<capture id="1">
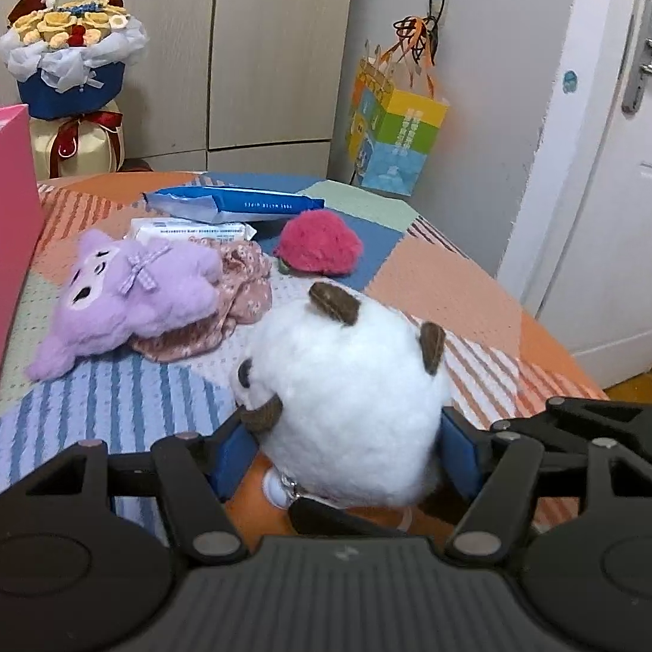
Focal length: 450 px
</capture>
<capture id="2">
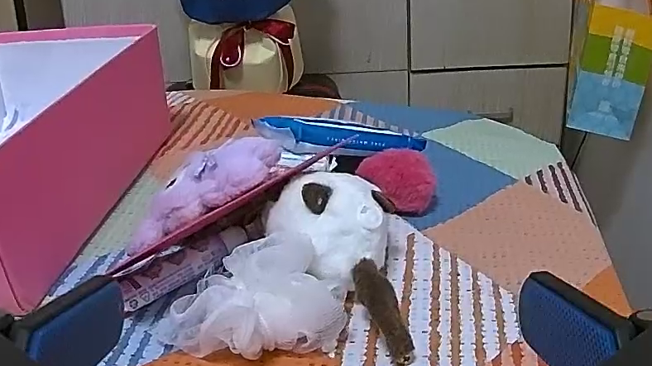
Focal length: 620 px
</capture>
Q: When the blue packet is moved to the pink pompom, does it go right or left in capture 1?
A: Right
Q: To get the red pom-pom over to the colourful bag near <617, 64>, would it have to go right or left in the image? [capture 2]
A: Right
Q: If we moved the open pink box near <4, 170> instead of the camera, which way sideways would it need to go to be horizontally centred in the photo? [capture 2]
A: Right
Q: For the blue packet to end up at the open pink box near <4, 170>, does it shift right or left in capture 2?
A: Left
